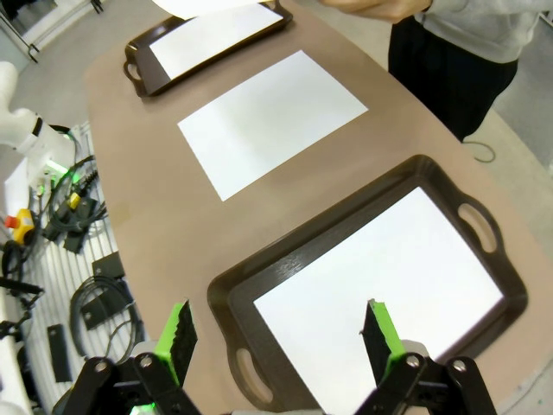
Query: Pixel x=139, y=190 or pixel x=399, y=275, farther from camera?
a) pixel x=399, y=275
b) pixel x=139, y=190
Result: b) pixel x=139, y=190
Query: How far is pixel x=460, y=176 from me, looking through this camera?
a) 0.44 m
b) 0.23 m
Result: a) 0.44 m
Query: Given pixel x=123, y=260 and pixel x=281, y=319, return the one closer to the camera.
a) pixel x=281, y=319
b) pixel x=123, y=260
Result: a) pixel x=281, y=319
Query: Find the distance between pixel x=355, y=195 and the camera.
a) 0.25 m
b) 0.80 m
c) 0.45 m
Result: c) 0.45 m
